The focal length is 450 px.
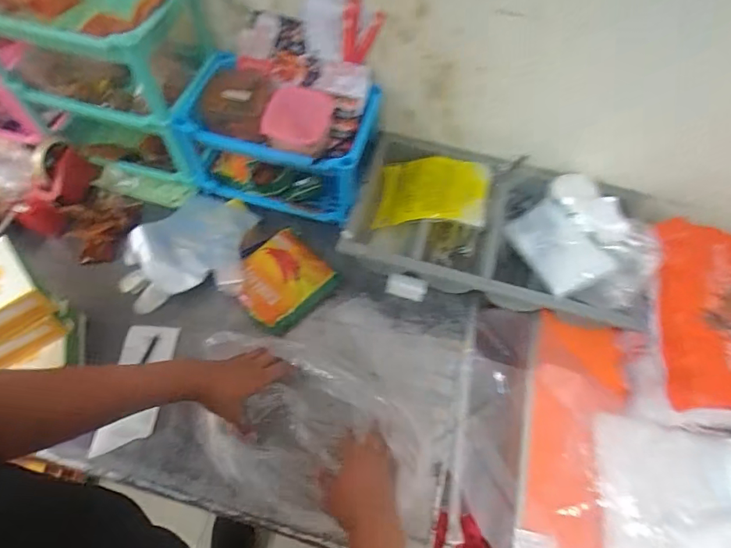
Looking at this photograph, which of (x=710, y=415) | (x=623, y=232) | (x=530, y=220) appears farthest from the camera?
(x=530, y=220)

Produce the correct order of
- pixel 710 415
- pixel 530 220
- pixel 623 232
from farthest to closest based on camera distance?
1. pixel 530 220
2. pixel 623 232
3. pixel 710 415

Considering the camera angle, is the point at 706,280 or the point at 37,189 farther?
the point at 37,189

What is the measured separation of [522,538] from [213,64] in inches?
34.99

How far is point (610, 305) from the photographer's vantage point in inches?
27.27

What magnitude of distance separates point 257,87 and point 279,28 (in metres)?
0.098

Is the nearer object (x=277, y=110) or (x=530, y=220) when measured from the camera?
(x=277, y=110)

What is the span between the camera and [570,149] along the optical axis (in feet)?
2.613

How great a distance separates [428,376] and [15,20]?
2.558 feet

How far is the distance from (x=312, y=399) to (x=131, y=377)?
0.256 m

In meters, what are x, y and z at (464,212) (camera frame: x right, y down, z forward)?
(0.168, -0.106, 0.763)

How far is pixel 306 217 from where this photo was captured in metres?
0.832

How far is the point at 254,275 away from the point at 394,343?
263 millimetres

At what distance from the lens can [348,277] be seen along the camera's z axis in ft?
2.643

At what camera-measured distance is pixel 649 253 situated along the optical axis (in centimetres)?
70.7

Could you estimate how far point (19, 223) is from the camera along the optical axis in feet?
2.547

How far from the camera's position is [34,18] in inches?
24.27

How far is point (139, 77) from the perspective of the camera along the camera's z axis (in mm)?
652

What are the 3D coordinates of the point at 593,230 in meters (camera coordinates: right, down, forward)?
(0.386, -0.073, 0.754)

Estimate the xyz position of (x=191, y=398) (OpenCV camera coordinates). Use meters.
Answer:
(-0.221, 0.158, 0.565)

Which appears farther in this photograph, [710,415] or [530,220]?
[530,220]

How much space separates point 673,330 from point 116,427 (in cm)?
83.2

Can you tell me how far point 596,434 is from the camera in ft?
2.138
